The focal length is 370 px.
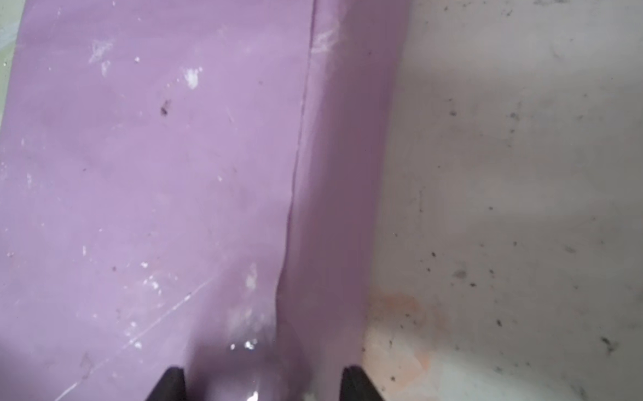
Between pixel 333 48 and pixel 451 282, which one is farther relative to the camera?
pixel 451 282

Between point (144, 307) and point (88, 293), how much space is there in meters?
0.025

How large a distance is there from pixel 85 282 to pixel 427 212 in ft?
0.411

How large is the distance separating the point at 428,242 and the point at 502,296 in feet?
0.094

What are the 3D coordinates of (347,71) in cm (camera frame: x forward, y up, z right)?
(9.5, 3.1, 0.6)

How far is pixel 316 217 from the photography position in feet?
0.295

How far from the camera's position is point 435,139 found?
6.06 inches

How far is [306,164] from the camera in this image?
87 millimetres

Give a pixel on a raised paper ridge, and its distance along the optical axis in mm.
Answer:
(255, 397), 84 mm

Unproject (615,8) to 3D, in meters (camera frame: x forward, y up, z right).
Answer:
(0.139, 0.062, 0.098)

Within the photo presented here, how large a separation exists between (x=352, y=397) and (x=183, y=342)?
0.141 ft

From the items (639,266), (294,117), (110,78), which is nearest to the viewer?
(294,117)

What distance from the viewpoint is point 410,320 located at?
0.152 m

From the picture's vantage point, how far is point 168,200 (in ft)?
0.329

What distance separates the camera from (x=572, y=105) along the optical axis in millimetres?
141

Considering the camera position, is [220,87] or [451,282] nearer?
[220,87]

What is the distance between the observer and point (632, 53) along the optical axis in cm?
13.7

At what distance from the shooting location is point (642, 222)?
13.4cm
